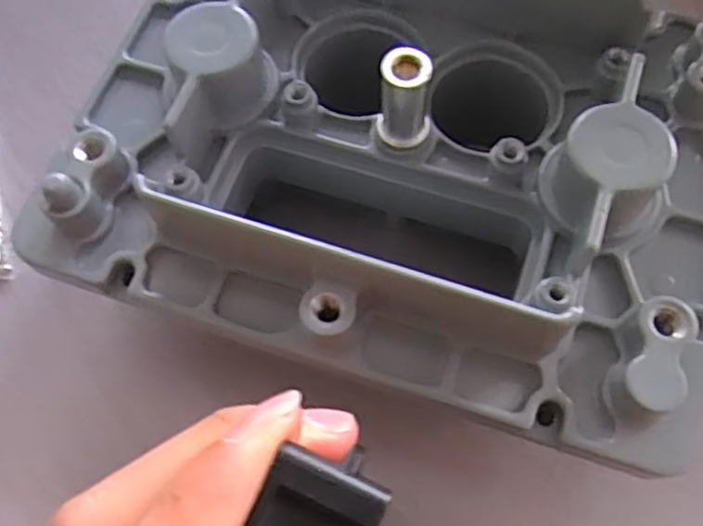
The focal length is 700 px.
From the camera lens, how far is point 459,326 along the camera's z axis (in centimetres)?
14.3

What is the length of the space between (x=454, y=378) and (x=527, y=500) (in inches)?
2.01

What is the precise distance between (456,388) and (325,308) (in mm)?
31

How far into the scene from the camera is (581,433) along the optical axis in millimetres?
137

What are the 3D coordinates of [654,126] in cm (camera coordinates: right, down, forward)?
(6.2, -2.8, 14.1)

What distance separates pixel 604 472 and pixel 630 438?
42mm

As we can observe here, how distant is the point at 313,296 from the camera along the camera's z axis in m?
0.139

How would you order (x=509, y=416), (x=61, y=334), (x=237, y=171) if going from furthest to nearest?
(x=61, y=334)
(x=237, y=171)
(x=509, y=416)

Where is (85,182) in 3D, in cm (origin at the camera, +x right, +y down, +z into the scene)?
(-5.8, -1.8, 15.2)

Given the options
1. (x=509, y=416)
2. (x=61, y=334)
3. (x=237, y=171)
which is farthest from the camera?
(x=61, y=334)

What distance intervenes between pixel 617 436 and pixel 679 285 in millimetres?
37

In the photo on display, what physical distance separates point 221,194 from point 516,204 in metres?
0.069

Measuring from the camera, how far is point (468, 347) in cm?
14.4

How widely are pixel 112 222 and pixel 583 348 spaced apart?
0.354 ft

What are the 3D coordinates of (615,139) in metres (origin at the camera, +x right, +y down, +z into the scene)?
(0.053, -0.025, 0.141)

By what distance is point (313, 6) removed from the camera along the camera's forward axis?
0.596 ft

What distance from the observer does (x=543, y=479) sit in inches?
6.79

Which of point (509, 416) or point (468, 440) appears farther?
point (468, 440)

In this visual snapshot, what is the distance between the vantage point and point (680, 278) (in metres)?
0.150

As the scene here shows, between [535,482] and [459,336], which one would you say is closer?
[459,336]

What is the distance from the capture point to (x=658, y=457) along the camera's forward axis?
0.132m

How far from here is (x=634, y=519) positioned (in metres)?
0.168

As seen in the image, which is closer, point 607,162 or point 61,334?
point 607,162
